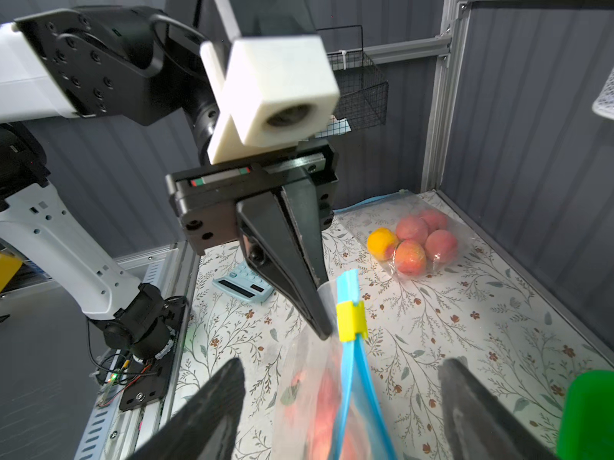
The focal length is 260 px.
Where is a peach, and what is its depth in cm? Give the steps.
Pixel: (411, 227)
Opposite edges: (397, 225), (428, 232)
Apparent size = sqrt((428 - 397)^2 + (232 - 225)^2) = 32 px
Physical size ≈ 7.2 cm
Depth = focal length * physical size / apparent size = 260 * 7.2 / 32 = 58.5 cm
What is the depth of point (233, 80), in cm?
8.0
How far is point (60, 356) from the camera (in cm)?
51.0
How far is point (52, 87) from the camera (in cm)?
16.6
